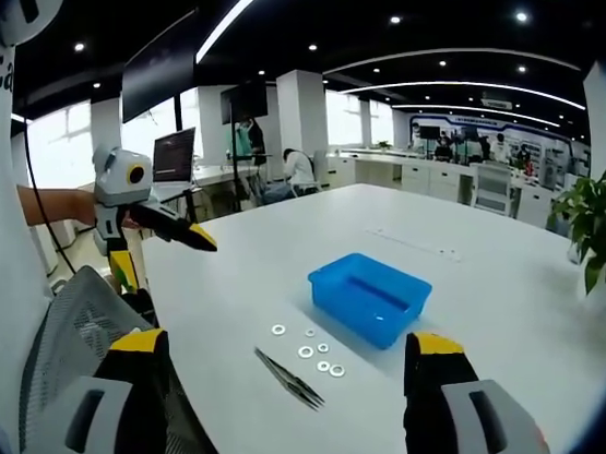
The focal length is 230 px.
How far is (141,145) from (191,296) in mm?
4043

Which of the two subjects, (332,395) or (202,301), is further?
(202,301)

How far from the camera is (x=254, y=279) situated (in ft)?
1.465

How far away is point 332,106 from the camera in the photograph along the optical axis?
16.454ft

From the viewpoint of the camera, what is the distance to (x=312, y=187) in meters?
2.407

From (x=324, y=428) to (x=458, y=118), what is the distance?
263.57 inches

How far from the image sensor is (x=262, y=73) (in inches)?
149.05

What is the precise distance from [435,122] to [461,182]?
4.100 meters

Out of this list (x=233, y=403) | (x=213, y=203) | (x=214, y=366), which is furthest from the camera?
(x=213, y=203)

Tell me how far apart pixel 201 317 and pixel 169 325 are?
0.194ft

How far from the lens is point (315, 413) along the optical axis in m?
0.188

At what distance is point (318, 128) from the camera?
4.284 metres

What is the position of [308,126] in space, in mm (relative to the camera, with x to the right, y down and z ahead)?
(122, -1934, 4119)

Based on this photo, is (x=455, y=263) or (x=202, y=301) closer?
(x=202, y=301)

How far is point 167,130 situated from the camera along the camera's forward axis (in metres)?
3.269

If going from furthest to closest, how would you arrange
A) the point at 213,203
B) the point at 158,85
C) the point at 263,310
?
the point at 213,203, the point at 158,85, the point at 263,310

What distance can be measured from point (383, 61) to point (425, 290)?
4.721 metres

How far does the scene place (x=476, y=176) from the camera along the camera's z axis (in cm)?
194.8

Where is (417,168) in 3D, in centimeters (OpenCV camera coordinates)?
(140.8, -71.5, 251.3)

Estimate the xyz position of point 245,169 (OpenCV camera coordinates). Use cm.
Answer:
(-60.2, -60.5, 231.4)

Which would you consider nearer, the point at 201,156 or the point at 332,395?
the point at 332,395

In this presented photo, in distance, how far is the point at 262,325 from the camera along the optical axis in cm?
32.6

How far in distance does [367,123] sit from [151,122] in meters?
5.068
